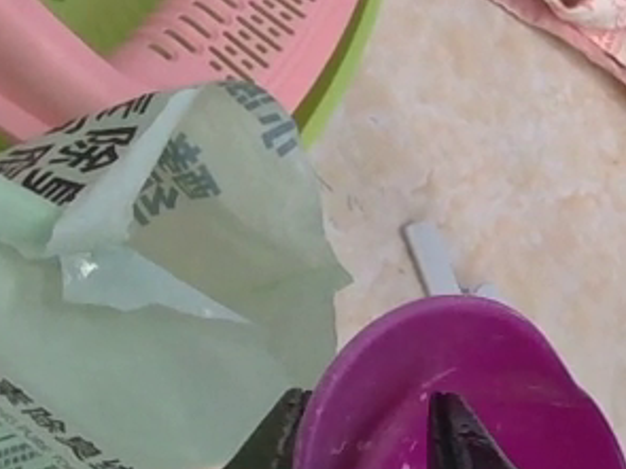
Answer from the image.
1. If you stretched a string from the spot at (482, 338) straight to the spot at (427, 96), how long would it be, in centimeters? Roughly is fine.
I'd say 51 cm.
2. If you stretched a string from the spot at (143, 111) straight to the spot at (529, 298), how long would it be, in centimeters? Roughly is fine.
I'd say 41 cm.
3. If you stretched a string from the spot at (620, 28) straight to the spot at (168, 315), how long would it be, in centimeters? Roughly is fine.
I'd say 61 cm.
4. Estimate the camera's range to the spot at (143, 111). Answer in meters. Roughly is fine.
About 0.30 m.
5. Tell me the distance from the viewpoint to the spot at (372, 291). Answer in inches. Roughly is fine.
Depth: 22 in.
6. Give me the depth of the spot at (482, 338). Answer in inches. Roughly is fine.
Maybe 6 in.
